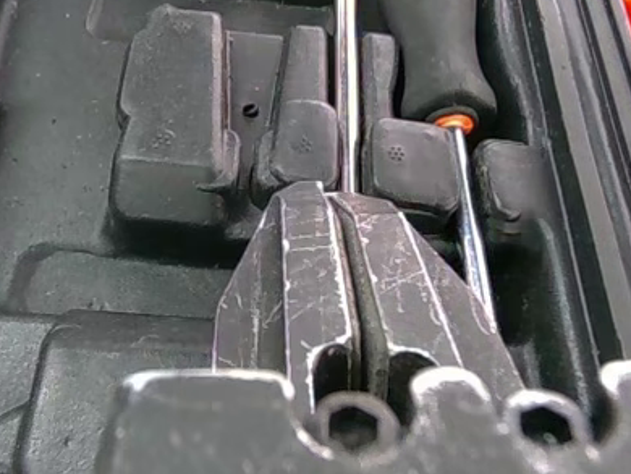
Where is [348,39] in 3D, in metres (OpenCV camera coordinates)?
(0.007, -0.043, 0.137)

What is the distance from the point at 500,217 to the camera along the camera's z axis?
0.124 m

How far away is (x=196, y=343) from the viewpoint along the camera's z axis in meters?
0.103

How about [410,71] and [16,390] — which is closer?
[16,390]

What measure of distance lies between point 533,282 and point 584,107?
0.038 metres

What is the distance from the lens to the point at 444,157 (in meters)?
0.126

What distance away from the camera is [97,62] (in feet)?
0.469

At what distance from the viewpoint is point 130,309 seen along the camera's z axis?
11.9 centimetres

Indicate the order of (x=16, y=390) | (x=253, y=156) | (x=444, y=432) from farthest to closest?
1. (x=253, y=156)
2. (x=16, y=390)
3. (x=444, y=432)

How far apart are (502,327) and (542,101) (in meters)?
0.051

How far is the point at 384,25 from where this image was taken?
0.149 metres

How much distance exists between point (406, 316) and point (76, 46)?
11.4cm

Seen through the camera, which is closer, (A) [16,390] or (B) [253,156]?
(A) [16,390]

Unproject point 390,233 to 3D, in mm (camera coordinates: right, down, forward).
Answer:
(9, -1, 80)

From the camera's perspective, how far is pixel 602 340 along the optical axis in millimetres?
112

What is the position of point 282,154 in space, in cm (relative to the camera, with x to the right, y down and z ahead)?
(-0.6, -1.6, 12.0)

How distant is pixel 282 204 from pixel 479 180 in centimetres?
5.4

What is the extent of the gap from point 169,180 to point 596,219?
7.8cm

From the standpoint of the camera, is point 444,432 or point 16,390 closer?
point 444,432

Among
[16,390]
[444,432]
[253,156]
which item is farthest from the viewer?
[253,156]

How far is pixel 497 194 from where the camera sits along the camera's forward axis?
125mm

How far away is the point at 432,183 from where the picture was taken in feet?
0.402
